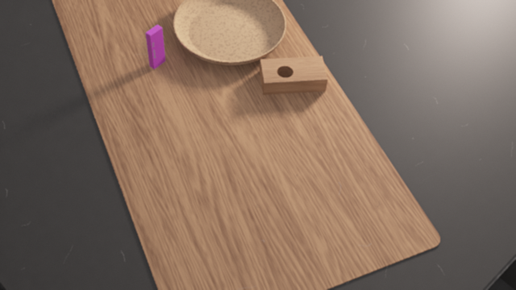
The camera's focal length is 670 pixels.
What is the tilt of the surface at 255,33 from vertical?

Around 90°.

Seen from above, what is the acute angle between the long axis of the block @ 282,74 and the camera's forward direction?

Around 80°.

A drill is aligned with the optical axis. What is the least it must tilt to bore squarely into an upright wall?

Around 52°.

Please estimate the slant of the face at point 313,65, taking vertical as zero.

Around 90°.

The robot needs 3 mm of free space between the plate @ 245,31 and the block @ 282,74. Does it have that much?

Yep.

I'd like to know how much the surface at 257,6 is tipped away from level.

Around 27°.

